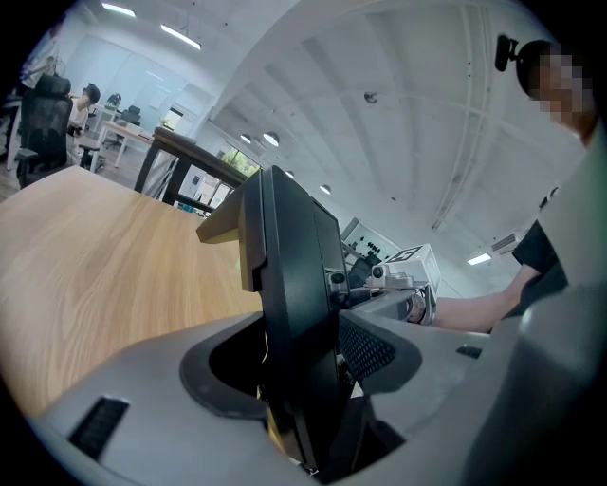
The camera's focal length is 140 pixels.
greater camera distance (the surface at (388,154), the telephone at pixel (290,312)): the surface at (388,154)
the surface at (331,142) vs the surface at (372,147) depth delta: 67 centimetres
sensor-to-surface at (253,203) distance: 10 centimetres
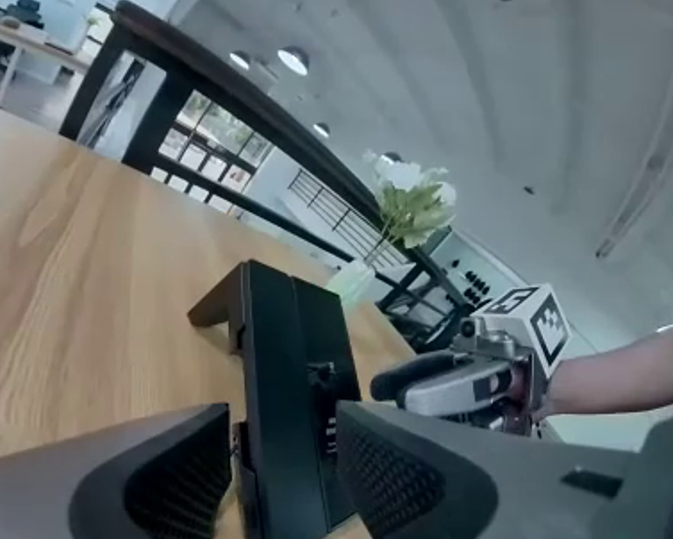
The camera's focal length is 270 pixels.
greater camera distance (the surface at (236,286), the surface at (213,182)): the surface at (213,182)
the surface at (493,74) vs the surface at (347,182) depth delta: 216 centimetres
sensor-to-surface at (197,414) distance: 8 centimetres
